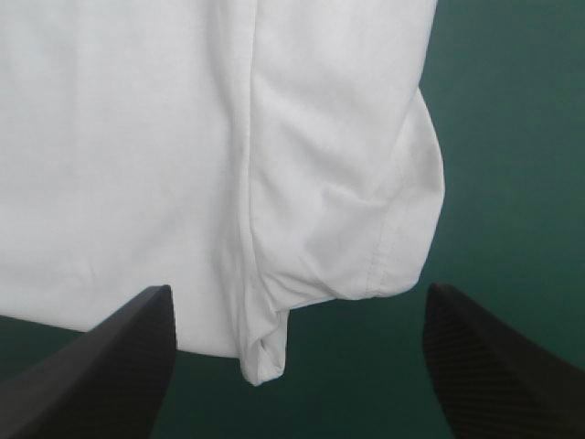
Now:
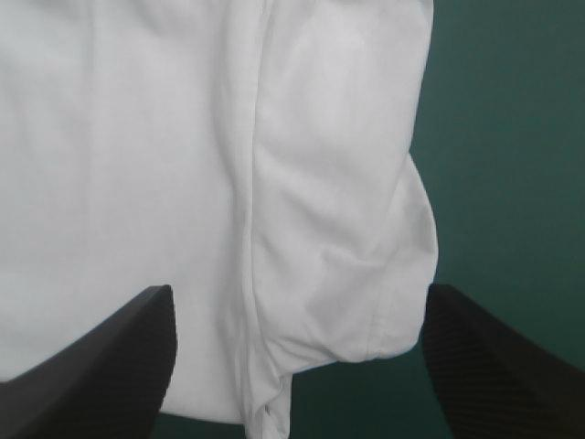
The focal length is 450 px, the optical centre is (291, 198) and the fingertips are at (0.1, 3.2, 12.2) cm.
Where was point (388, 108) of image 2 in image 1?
[399, 35]
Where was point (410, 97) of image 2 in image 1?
[423, 23]
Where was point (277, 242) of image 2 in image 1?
[276, 179]
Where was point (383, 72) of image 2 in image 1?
out of view
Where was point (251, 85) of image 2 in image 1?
[250, 7]
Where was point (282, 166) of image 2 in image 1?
[283, 98]
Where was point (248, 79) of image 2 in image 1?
[246, 1]
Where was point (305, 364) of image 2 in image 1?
[303, 300]
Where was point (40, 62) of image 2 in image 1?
out of view
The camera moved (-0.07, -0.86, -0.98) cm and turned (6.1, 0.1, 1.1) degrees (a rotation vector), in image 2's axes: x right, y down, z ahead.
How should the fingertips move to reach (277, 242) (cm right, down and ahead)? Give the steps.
Match in image 1: (276, 179)
Lens distortion: small
Without the rotation = (276, 179) rotated by (-6.1, -0.1, -1.1) degrees = (275, 227)
Parallax in y = 227 − 242 = -15 px
Pixels from centre = 227 − 198 = 29 px
Depth = (focal length × move down − pixels from centre × move ahead) / parallax = (450 × (-0.86) − 29 × (-0.98)) / (-15) = (-387 − (-28.42)) / (-15) = -358.58 / (-15) = 23.9 cm
Right of the camera = (x − centre x) × depth / focal length = (277 − 291) × 23.9 / 450 = -0.7 cm
Down from the camera = (y − centre y) × depth / focal length = (242 − 198) × 23.9 / 450 = 2.3 cm
Offset = (right, down, depth) − fingertips = (-0.7, 2.3, 23.9) − (0.1, 3.2, 12.2) = (-0.8, -0.9, 11.7) cm
Is that point where the fingertips would close? no
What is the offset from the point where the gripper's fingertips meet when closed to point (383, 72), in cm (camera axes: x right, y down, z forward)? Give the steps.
Match in image 1: out of view, so can't triangulate
Depth ≈ 23.1 cm
Right of the camera = (x − centre x) × depth / focal length = (383 − 291) × 23.1 / 450 = 4.7 cm
Down from the camera = (y − centre y) × depth / focal length = (72 − 198) × 23.1 / 450 = -6.5 cm
Offset = (right, down, depth) − fingertips = (4.7, -6.5, 23.1) − (0.1, 3.2, 12.2) = (4.6, -9.7, 10.9) cm
Is that point where the fingertips would close? no
